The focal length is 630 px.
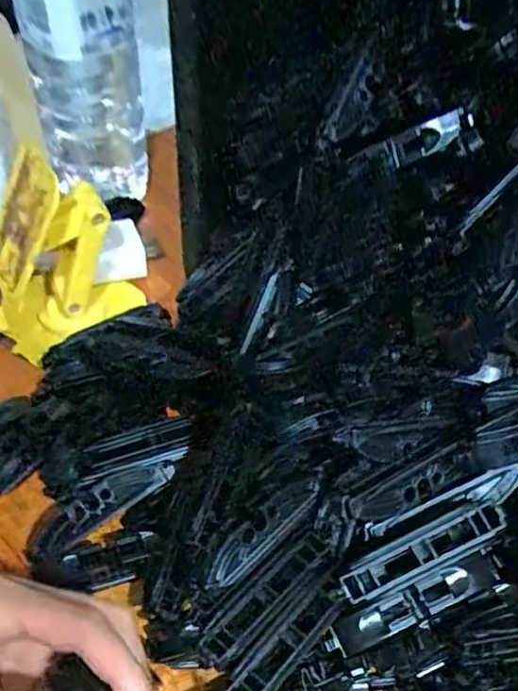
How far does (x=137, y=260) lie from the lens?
1.515 feet

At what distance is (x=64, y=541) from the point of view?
0.297 metres

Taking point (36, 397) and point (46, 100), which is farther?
point (46, 100)

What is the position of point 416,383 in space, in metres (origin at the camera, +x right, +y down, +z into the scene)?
(0.080, 0.024, 0.329)

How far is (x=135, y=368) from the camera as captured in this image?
37.2cm

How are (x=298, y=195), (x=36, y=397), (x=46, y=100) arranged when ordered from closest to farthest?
(x=36, y=397), (x=298, y=195), (x=46, y=100)

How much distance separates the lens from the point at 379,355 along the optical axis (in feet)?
1.109

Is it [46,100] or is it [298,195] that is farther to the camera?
[46,100]

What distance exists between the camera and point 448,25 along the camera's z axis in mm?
408

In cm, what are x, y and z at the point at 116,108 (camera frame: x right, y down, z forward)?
(-9.7, -14.6, 49.8)

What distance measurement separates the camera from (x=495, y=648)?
0.757 feet

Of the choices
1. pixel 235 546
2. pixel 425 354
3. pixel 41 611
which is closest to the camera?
pixel 41 611

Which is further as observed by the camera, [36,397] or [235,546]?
[36,397]

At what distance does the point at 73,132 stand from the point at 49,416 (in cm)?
22.0

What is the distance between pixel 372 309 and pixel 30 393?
199mm

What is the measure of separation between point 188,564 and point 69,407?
13.0 cm

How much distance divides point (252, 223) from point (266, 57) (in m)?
0.080

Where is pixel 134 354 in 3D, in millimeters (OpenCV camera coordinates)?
(-71, 11, 376)

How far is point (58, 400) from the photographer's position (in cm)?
36.4

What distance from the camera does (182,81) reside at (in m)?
0.385

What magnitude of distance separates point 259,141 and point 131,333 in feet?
0.420

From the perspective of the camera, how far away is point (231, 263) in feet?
1.301

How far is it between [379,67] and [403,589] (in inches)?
11.89
